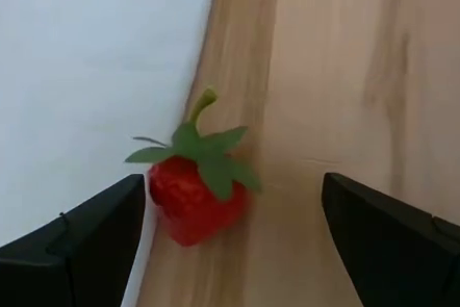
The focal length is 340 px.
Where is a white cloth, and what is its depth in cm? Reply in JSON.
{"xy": [68, 75], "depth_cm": 14.4}
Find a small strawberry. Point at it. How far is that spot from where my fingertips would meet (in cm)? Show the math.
Where the fingertips would meet: at (233, 186), depth: about 10.9 cm
Small strawberry: at (202, 183), depth: about 10.2 cm
Ahead = object depth - fingertip depth = 10.2 - 10.9 = -0.7 cm
Right of the fingertips: about -1.0 cm
Down from the fingertips: about -0.2 cm
Straight-line distance = sqrt(ahead^2 + right^2 + down^2) = sqrt((-0.7)^2 + (-1.0)^2 + (-0.2)^2) = 1.2 cm
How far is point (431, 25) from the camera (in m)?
0.118
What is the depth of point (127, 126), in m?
0.133
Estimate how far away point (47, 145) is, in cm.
14.1
